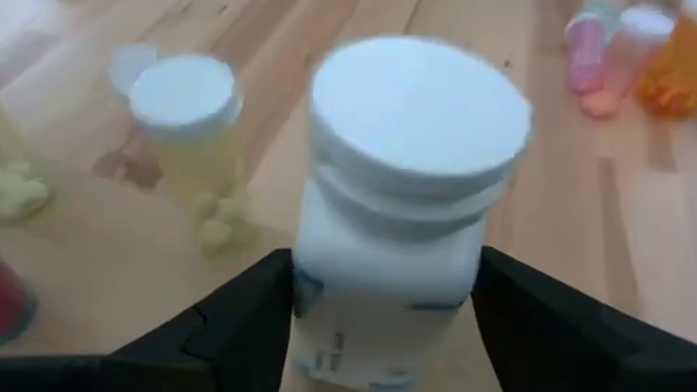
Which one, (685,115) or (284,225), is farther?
(685,115)

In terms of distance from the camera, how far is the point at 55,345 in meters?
0.132

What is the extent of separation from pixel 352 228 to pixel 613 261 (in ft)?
0.609

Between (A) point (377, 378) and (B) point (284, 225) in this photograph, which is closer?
(A) point (377, 378)

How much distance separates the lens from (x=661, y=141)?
273 mm

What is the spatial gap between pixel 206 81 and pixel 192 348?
7.5cm

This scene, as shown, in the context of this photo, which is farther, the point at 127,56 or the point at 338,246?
the point at 127,56

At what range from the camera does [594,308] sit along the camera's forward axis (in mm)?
74

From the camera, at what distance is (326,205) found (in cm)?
8.5

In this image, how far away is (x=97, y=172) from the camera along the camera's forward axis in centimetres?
23.5

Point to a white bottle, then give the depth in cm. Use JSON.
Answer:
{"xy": [398, 215], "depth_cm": 7.5}

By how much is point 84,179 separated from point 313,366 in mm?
118

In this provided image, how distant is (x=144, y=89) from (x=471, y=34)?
0.286 metres

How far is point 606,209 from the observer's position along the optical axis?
0.237 metres

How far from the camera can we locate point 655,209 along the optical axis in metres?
0.238

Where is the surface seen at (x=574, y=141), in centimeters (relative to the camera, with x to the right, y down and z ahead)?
(13.4, -3.2, 26.8)

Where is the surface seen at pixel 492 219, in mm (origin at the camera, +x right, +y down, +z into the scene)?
(72, 12, 228)

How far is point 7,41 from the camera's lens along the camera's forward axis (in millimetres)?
305
